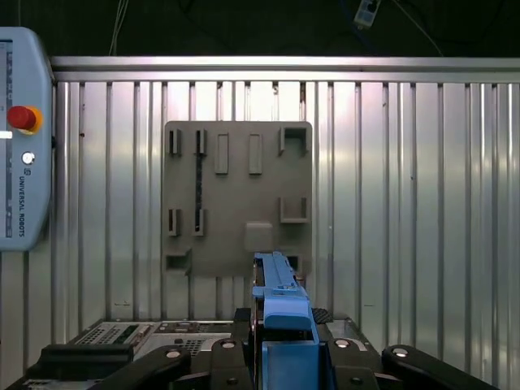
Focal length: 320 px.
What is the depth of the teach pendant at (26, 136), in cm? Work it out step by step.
Physical span ≈ 29.4 cm
Opposite edges: (26, 28), (26, 250)
Span in pixels = 250 - 28 = 222 px
Depth = focal length * physical span / span in pixels = 320 * 29.4 / 222 = 42.4 cm
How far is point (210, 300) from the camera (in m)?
0.46
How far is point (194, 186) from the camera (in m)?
0.45
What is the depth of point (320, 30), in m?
1.29
